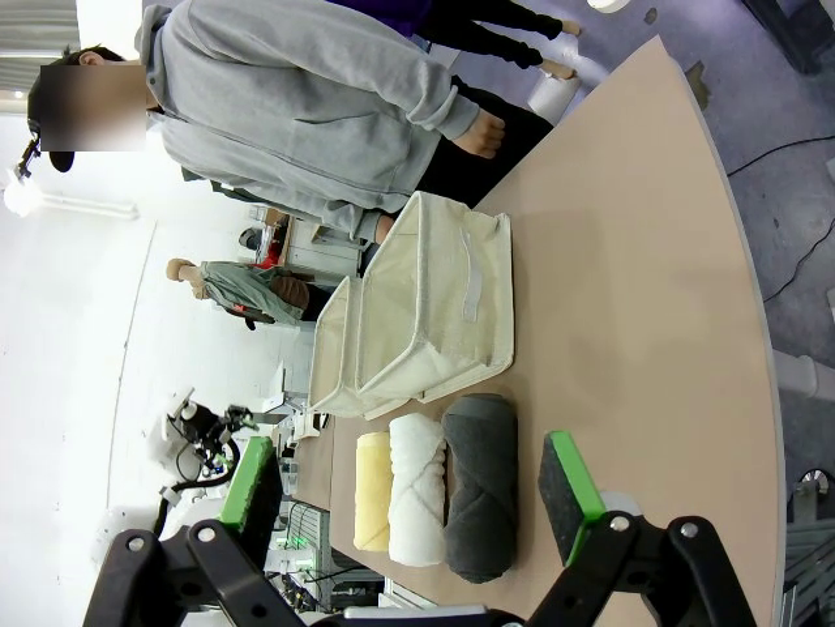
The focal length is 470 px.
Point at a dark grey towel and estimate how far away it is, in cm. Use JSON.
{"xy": [479, 423], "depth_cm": 50.8}
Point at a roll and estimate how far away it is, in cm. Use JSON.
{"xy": [419, 490], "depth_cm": 61.7}
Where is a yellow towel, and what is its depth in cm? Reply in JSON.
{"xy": [372, 495], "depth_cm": 78.7}
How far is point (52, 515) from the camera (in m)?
3.51
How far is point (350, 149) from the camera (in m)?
0.73
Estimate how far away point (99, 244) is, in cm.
525.3
